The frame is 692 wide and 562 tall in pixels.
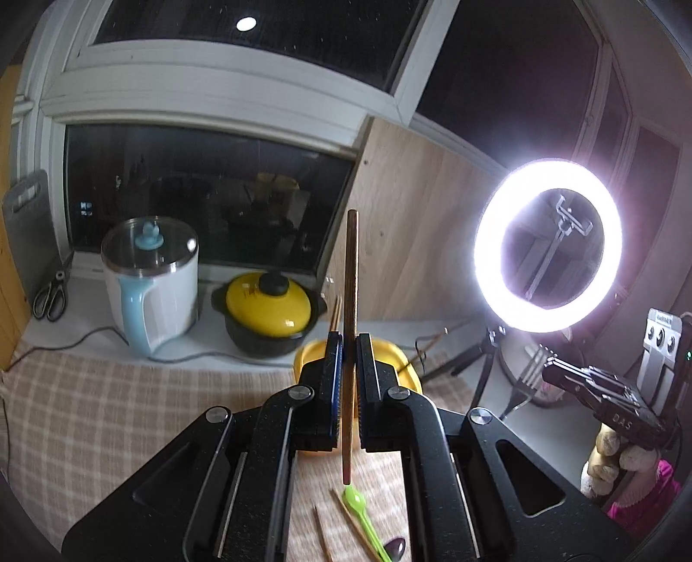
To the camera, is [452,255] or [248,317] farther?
[452,255]

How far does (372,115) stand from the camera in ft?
1.315

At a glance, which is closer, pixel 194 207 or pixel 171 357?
pixel 171 357

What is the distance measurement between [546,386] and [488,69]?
0.782 meters

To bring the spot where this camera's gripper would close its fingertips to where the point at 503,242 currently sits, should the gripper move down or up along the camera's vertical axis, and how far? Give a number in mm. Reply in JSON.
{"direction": "up", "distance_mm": 77}

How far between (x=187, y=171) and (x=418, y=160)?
43.1 centimetres

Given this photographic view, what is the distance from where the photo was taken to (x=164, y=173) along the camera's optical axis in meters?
0.385

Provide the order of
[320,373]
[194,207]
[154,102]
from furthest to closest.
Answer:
[194,207]
[154,102]
[320,373]

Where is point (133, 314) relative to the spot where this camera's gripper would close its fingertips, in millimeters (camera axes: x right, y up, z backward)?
(-265, -16, -120)

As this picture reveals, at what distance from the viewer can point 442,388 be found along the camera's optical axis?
484 mm

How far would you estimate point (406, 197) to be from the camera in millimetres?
485

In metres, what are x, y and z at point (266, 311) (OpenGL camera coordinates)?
(-0.119, -0.056, -0.379)

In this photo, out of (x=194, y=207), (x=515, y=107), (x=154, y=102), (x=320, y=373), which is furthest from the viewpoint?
(x=515, y=107)

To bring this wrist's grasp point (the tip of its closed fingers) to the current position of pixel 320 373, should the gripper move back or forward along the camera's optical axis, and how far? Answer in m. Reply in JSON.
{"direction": "back", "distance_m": 0.041}

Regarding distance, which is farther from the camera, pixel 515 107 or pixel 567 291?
pixel 515 107

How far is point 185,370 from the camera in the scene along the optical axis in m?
0.330

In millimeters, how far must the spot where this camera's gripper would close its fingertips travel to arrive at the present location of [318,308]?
333

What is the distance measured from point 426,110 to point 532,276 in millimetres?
393

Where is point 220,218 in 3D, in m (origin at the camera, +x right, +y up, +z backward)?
(-0.252, 0.111, -0.482)

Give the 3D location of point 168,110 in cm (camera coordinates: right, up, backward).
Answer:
(-27.2, 24.8, -28.0)

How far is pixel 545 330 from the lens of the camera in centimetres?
33.2

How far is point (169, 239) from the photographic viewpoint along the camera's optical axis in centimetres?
34.2

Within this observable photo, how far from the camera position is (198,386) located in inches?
12.55

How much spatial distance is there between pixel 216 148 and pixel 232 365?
0.372 m

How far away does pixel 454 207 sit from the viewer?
54.0cm

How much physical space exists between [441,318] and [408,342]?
0.604 ft

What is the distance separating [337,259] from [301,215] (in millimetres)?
131
